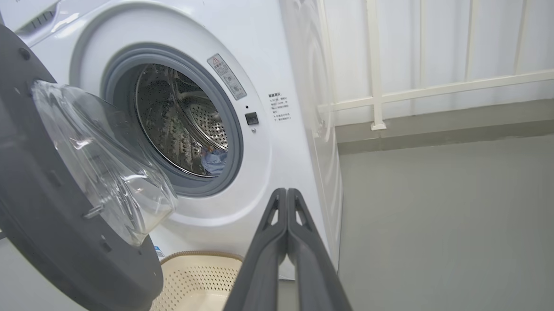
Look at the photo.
The spot at x=385, y=79 is how far from the camera? [centimeters] Format: JSON
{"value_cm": 106.9}
The spot at x=409, y=229 is how far from the camera? [centimeters] Format: JSON
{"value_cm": 63.7}
The spot at x=526, y=257 is how far from the camera? [centimeters] Format: JSON
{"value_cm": 47.0}
The spot at x=536, y=203 is how far from the camera? [centimeters] Format: JSON
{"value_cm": 58.5}
The spot at x=474, y=83 is how far from the camera? [centimeters] Format: JSON
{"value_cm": 95.2}
The spot at x=53, y=271 is how far from the camera? [centimeters] Format: JSON
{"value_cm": 19.0}
the depth at the spot at x=451, y=40? [centimeters] Format: JSON
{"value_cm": 92.9}
